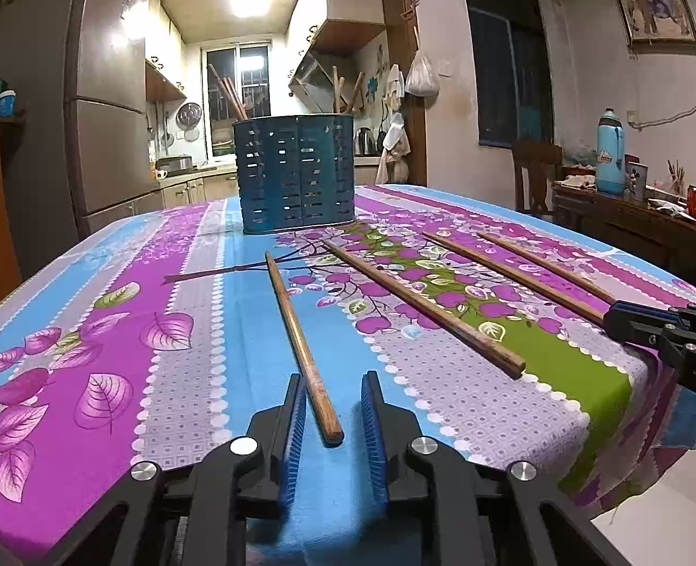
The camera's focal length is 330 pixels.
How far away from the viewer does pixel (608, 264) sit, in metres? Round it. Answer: Around 0.27 metres.
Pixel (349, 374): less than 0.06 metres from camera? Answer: nope
